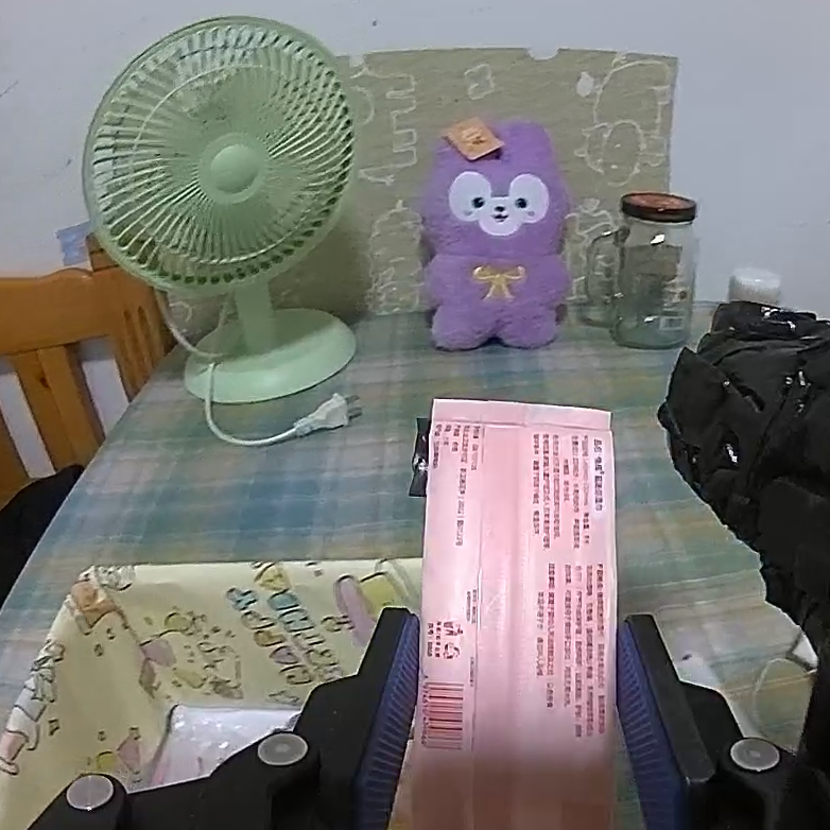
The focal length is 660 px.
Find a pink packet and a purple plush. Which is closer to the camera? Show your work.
Pink packet: pixel (513, 763), depth ≈ 11.1 cm
Purple plush: pixel (495, 212), depth ≈ 56.5 cm
Depths: 11.1 < 56.5
Answer: pink packet
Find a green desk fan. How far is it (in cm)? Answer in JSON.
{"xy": [224, 140], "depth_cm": 38.5}
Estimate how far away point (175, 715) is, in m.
0.268
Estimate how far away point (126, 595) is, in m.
0.235
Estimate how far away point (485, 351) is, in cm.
61.0
